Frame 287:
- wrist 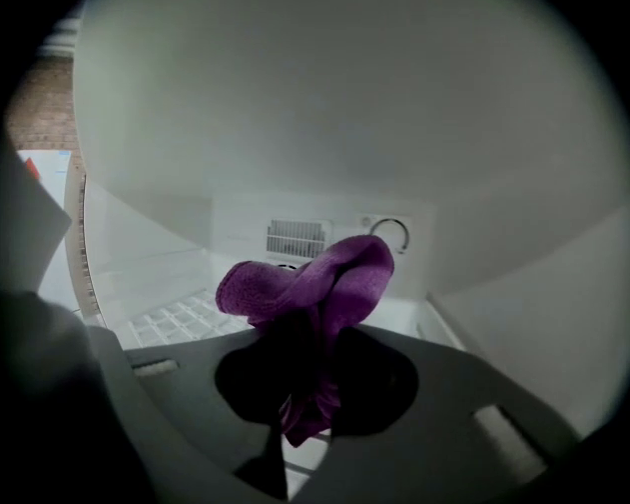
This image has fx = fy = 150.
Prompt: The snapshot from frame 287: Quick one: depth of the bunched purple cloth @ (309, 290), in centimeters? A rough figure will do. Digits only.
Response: 8

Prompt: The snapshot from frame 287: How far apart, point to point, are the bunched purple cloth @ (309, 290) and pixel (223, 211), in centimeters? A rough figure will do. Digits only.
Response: 20

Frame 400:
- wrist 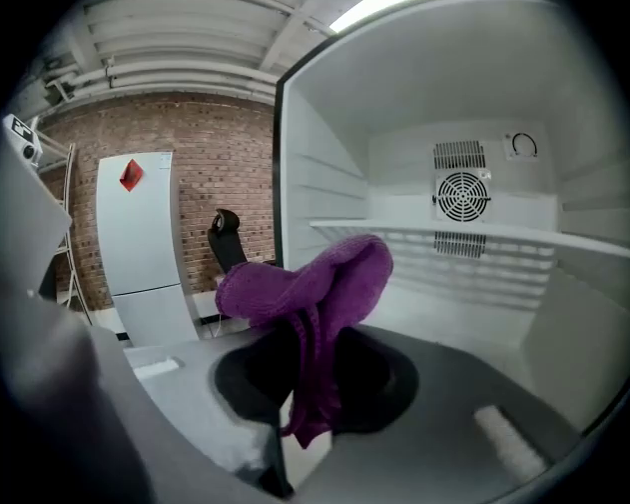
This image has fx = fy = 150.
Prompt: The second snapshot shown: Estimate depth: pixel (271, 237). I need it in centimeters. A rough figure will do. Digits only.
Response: 168

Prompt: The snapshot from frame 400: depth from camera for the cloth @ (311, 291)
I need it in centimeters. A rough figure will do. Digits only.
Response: 8

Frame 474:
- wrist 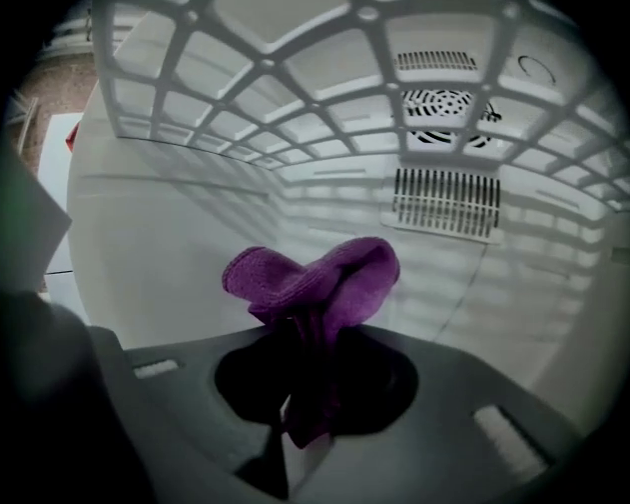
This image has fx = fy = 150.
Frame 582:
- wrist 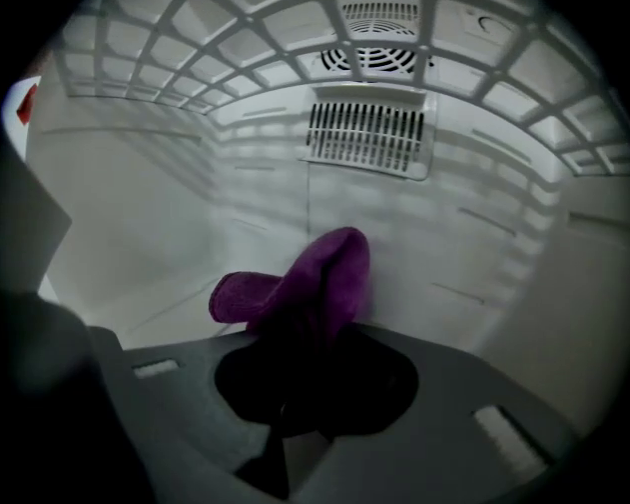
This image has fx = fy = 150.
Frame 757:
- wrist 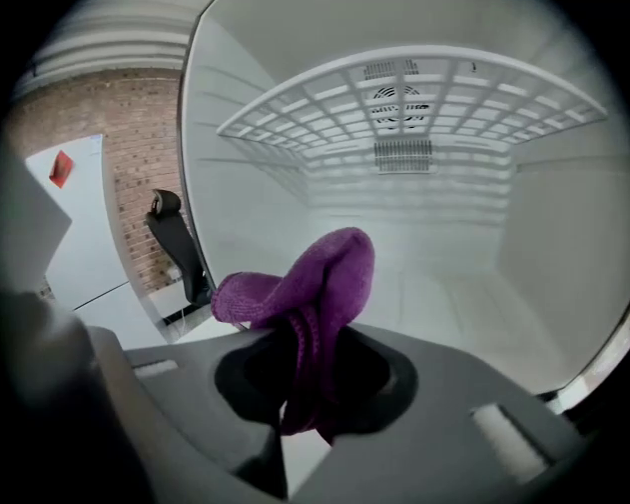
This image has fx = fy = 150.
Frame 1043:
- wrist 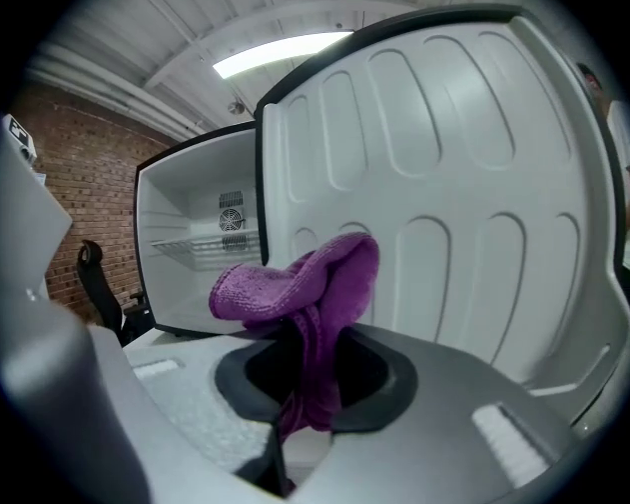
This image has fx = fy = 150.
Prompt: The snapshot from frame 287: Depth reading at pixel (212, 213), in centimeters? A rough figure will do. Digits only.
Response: 22

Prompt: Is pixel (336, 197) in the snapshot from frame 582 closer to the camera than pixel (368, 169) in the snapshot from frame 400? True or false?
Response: True.

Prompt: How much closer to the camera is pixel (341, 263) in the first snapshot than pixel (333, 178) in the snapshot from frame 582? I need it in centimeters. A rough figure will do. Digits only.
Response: 2

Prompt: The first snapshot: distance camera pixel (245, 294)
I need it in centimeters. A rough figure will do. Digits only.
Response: 8

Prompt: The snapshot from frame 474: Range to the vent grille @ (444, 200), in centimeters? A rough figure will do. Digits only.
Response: 9

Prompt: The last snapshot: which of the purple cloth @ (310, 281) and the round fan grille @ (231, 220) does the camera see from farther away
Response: round fan grille

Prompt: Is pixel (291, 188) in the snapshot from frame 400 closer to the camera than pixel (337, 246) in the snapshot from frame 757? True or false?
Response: False.

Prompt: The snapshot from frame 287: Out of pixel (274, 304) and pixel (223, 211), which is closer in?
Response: pixel (274, 304)

